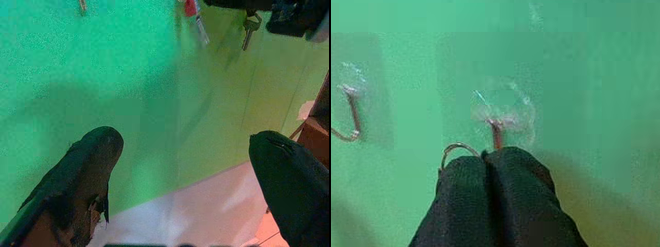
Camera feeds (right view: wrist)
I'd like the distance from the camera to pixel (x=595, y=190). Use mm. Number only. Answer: 104
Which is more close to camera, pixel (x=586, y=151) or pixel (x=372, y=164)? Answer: pixel (x=586, y=151)
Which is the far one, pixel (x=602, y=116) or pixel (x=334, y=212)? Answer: pixel (x=334, y=212)
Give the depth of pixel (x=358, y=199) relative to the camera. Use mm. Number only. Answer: 201
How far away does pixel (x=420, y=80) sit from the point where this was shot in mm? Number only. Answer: 136
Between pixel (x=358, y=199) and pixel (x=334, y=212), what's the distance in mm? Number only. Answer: 45
